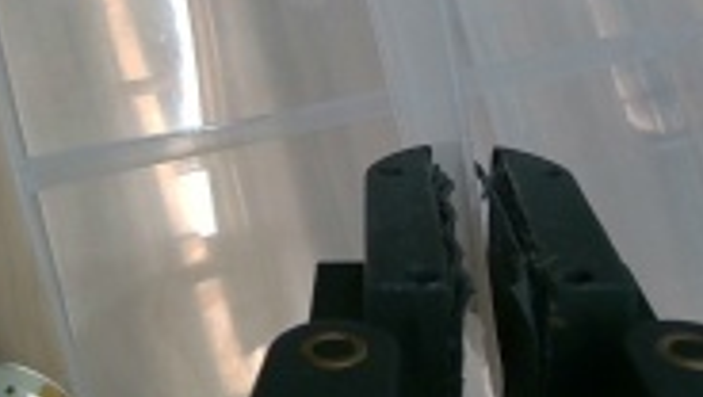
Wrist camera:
Depth to the spot at pixel [127, 32], please.
Estimated at 12 in.
Is the spot at pixel [17, 112] more than 20 in from where the picture was taken? Reply YES or NO.
NO
How much deeper does the spot at pixel [647, 211] sit in the image than the spot at pixel [36, 341]?
Looks like 2 in.
Guess how far the spot at pixel [315, 169] is from the lens.
12 in or so.
Is the camera more than 20 in away from the spot at pixel [215, 40]? Reply YES or NO.
NO
What's the as-the-crow-flies distance from the spot at pixel [215, 40] to the spot at pixel [17, 112]?
About 3 in apart.
